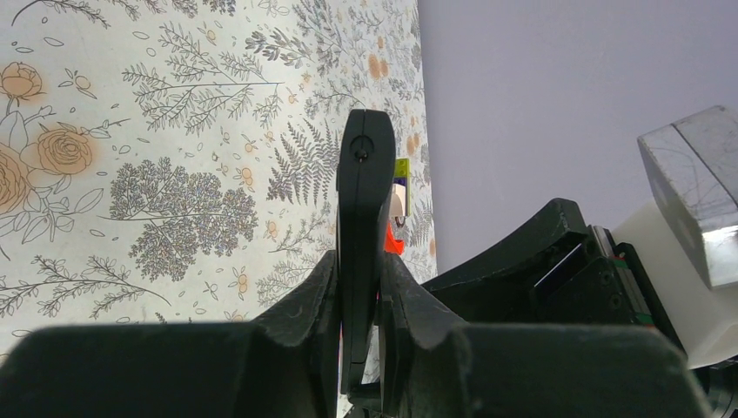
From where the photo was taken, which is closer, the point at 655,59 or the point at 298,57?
the point at 298,57

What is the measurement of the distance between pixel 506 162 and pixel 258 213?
586 mm

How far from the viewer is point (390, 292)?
0.099 m

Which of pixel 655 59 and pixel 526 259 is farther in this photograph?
pixel 655 59

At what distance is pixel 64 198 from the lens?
214mm

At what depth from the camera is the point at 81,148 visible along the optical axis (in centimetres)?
22.1

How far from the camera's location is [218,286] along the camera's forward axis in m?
0.310

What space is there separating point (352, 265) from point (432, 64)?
2.610 feet

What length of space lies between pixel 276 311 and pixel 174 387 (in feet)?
0.185

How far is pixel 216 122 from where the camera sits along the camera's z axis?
311 mm

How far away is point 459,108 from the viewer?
2.626 feet

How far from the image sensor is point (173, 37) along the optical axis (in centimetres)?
27.7

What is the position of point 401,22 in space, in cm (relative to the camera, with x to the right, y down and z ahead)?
(5.7, -35.6, 69.5)

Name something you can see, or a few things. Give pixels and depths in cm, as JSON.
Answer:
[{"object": "remote control", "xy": [364, 200], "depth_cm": 9.0}]

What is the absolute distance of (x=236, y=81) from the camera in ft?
1.086

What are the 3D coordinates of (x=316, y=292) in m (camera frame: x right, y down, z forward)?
(-0.014, 0.021, 0.098)

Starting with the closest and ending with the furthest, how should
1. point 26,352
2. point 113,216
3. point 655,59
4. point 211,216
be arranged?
point 26,352
point 113,216
point 211,216
point 655,59

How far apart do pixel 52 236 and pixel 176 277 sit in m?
0.083
